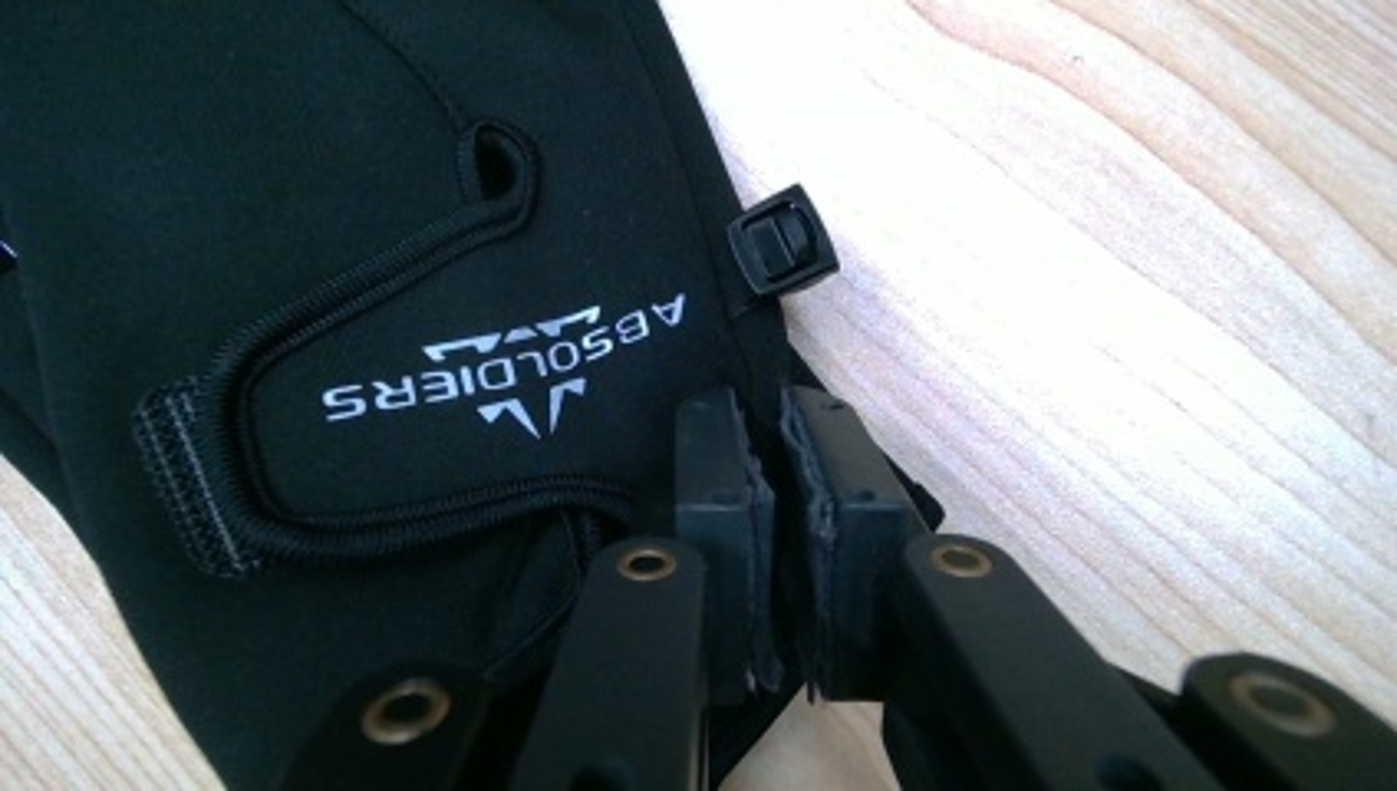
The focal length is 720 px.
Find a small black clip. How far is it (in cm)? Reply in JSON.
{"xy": [779, 238], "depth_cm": 9.0}
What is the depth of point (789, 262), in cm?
9.0
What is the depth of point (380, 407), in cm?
8.5
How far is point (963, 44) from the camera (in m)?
0.126
